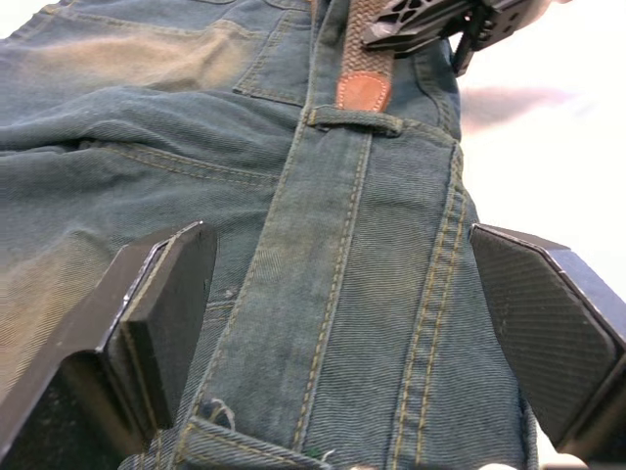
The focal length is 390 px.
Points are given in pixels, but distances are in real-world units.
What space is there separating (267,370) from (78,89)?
0.803ft

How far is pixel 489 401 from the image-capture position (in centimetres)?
14.1

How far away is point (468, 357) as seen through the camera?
0.494 feet

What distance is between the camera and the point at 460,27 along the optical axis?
0.751 ft

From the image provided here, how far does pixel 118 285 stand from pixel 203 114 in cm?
18.1

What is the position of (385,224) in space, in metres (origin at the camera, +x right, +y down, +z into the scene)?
(0.034, -0.004, 0.181)

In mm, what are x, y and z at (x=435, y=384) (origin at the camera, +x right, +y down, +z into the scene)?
(46, 57, 144)

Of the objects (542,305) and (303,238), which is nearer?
(542,305)

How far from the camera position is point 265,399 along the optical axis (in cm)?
13.9

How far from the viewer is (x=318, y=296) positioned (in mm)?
163

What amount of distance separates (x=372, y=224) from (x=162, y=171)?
11.6cm

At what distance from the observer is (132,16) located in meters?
0.324

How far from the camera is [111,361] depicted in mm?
56

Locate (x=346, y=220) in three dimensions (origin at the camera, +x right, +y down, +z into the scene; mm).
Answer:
(16, -6, 182)

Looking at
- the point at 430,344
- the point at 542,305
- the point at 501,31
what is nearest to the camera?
the point at 542,305

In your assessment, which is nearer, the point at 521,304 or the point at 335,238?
the point at 521,304

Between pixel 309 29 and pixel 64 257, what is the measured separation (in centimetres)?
25.4

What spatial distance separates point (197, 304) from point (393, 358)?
0.093m

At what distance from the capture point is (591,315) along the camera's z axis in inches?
2.38

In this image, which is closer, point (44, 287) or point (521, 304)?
point (521, 304)

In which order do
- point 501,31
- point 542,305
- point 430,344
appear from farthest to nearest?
1. point 501,31
2. point 430,344
3. point 542,305

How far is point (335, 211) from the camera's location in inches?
7.27

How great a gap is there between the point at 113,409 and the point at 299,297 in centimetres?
10.6
